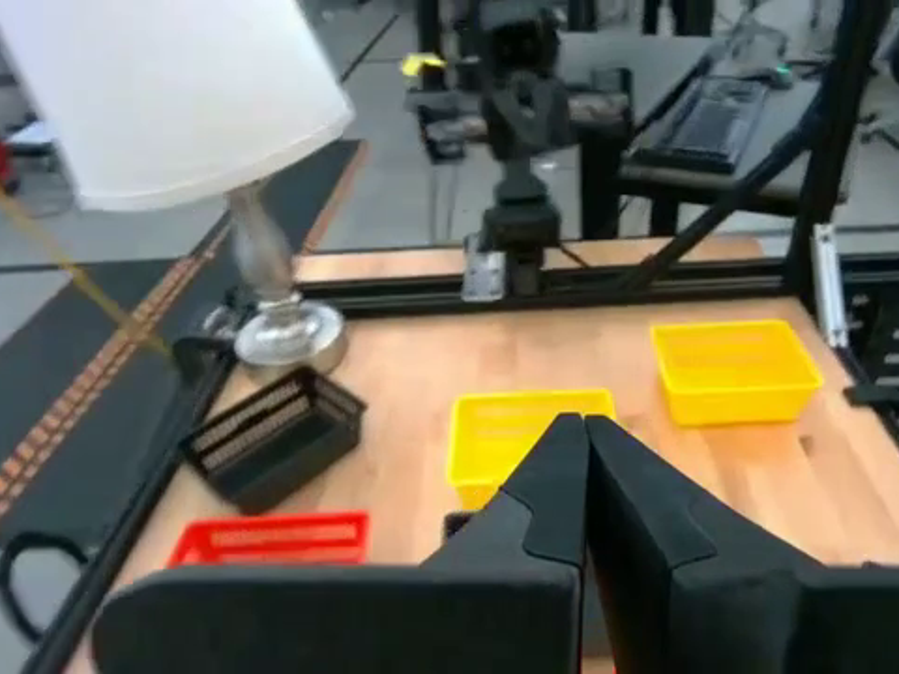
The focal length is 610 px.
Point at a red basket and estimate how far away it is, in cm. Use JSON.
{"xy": [287, 540], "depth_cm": 49.4}
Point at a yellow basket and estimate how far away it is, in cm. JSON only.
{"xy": [736, 394], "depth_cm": 59.3}
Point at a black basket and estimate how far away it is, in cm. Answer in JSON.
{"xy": [270, 442], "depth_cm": 61.6}
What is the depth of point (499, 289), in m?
0.807
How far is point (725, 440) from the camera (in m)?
0.607
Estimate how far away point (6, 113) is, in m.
4.041
